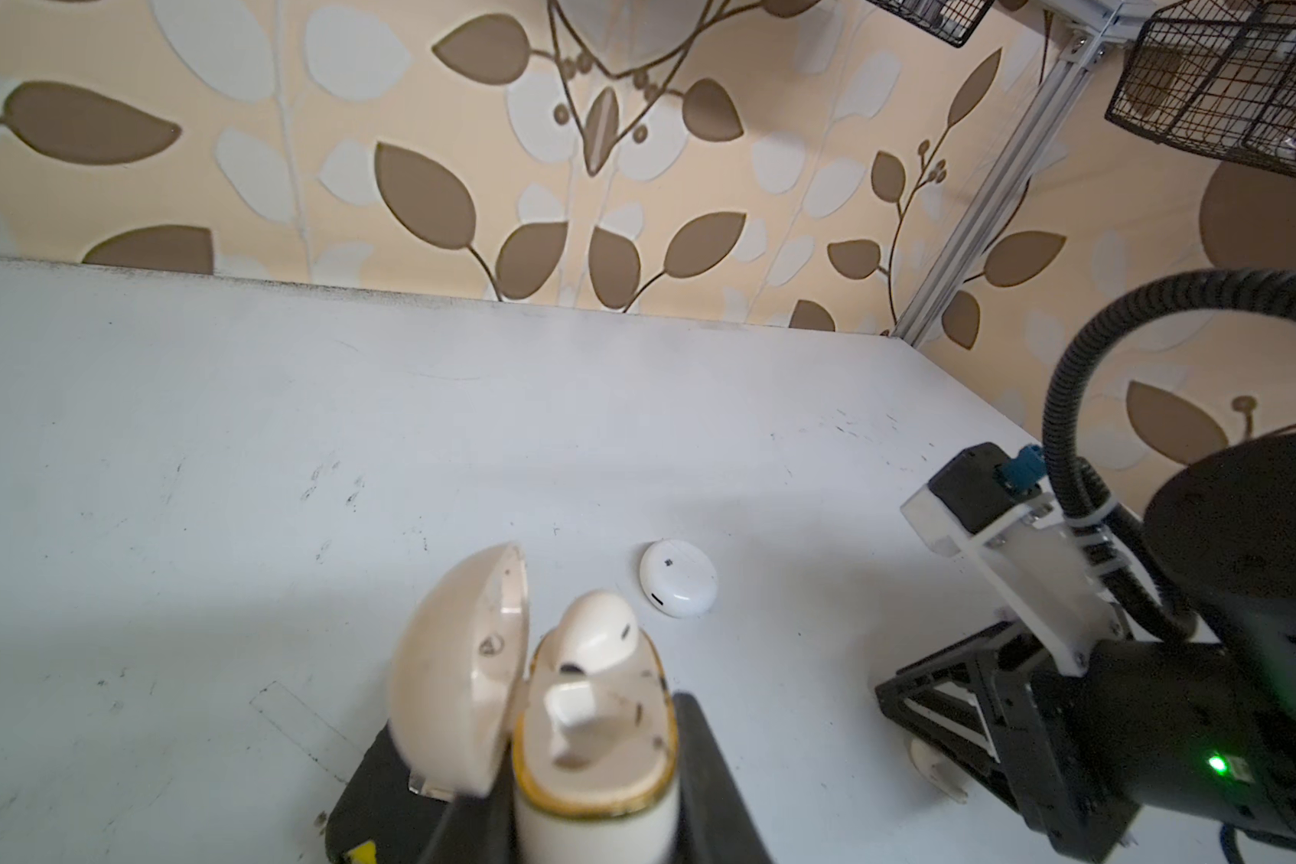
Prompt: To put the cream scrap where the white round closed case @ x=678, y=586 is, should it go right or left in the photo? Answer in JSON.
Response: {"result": "left"}

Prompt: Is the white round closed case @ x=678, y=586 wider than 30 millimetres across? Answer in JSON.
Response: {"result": true}

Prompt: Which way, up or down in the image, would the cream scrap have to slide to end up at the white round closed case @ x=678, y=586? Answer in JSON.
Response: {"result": "up"}

